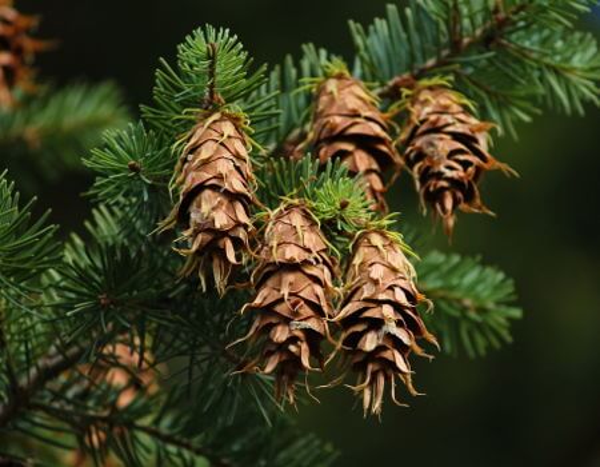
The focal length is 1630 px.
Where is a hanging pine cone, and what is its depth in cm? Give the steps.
Position in the image: (291, 298)
Opposite edges: (283, 396), (298, 204)
Size in pixels = sqrt((298 - 283)^2 + (396 - 204)^2) = 193 px
Actual size ≈ 7.2 cm
Distance from the camera = focal length * actual size / size in pixels = 1630 * 7.2 / 193 = 60.8 cm
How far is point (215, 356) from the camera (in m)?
0.672
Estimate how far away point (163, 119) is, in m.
0.652
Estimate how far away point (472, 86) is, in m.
0.746
